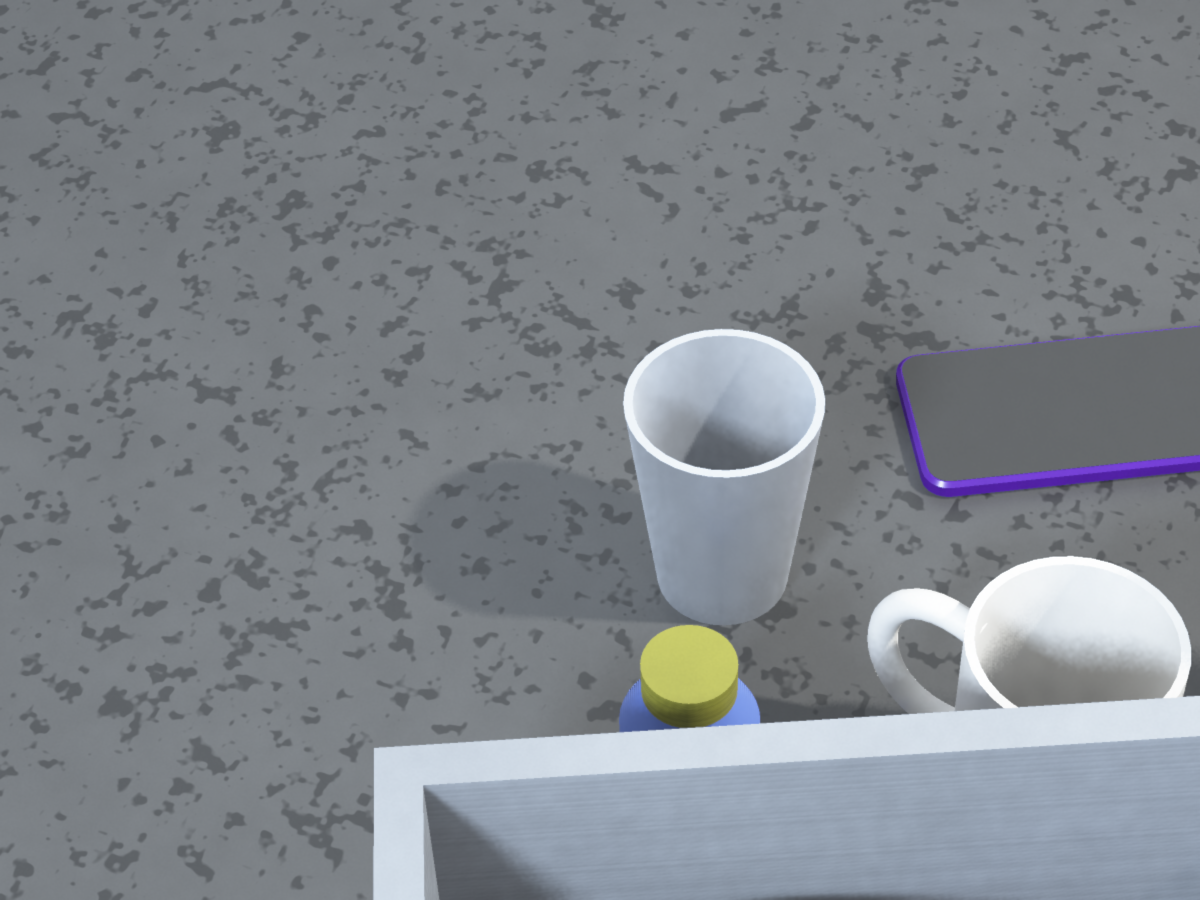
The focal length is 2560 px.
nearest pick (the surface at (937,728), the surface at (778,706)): The surface at (937,728)
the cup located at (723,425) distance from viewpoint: 907 mm
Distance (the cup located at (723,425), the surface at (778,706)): 101 mm
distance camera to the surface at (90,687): 902 mm
